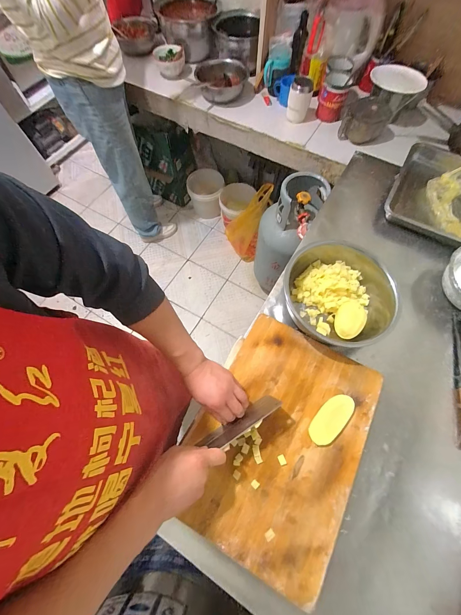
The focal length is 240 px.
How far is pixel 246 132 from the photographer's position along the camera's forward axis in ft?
3.213

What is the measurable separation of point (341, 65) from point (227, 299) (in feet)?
3.724

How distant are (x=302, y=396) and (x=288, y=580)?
0.979ft

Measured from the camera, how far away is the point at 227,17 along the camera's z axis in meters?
0.958

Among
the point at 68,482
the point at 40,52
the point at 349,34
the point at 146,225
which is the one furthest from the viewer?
the point at 146,225

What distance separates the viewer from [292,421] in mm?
511

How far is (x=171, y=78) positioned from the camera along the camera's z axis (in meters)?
1.141

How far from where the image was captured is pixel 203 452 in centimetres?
39.1

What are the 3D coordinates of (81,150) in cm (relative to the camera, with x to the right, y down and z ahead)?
(-118.6, -124.8, 194.9)

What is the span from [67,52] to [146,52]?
0.503 meters

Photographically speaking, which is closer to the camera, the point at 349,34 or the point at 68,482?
the point at 68,482

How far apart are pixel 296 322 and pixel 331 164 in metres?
0.692

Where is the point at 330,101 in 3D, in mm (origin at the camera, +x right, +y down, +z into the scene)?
(378, -776, 923)

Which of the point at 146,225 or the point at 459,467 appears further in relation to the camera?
the point at 146,225

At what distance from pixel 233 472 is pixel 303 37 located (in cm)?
147.1

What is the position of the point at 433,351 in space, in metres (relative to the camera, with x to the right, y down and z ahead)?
(0.481, 0.104, 0.578)

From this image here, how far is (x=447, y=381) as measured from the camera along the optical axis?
54.1cm

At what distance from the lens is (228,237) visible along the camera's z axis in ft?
5.437

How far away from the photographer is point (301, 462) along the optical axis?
0.481 meters

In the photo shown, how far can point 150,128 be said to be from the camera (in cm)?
135.4

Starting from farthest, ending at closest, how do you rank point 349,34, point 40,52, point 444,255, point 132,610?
point 349,34 > point 40,52 > point 444,255 > point 132,610

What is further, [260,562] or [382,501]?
[382,501]

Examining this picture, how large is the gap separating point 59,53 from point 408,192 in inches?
45.98
